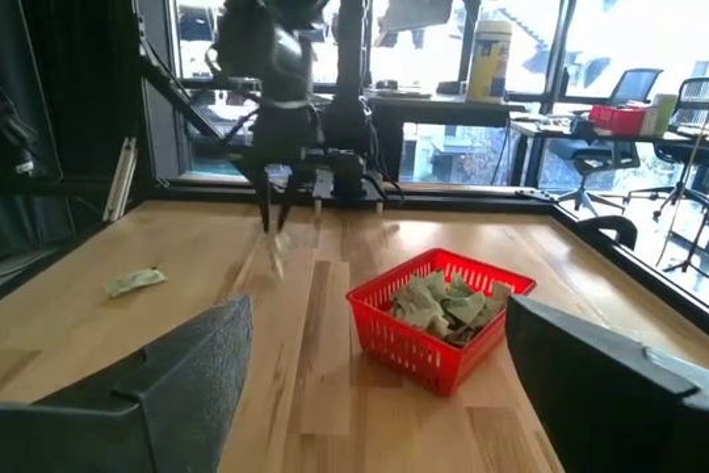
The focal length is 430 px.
sideways offset of the basket at 445,300 from fingertips - Right 8 cm
jaw tips to the basket at 445,300 forward along the gripper's pointing direction - 24 cm
